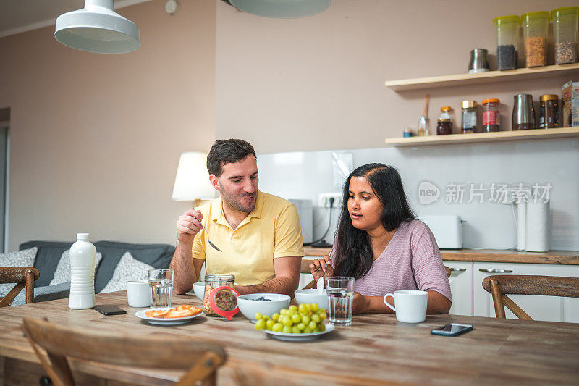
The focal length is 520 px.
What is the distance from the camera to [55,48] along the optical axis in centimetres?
502

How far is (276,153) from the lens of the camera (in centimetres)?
378

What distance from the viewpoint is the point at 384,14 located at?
3.50 m

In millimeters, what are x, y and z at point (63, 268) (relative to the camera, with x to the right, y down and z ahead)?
(-1695, 564, 3859)

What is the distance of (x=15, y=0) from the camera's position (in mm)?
4559

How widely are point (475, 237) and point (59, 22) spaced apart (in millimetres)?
2581

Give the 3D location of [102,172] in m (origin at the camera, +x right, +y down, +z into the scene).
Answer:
(-1.70, -0.18, 4.69)

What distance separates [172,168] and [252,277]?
2.47 metres

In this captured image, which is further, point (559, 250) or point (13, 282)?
point (559, 250)

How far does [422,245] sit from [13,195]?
4754mm

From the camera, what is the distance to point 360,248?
1849 mm

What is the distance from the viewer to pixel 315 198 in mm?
3650

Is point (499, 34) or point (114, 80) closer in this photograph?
point (499, 34)

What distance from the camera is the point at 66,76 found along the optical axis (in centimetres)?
496

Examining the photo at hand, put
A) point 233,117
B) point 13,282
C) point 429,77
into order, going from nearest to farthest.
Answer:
1. point 13,282
2. point 429,77
3. point 233,117

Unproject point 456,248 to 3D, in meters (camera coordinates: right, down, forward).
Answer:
(0.96, 0.32, 2.95)

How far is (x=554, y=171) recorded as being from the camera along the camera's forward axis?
10.1ft

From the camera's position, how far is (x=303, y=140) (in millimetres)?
3730

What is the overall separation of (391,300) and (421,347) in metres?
0.42

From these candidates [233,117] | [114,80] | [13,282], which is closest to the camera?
[13,282]

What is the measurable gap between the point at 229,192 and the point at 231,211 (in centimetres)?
11

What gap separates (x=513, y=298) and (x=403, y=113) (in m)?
1.38
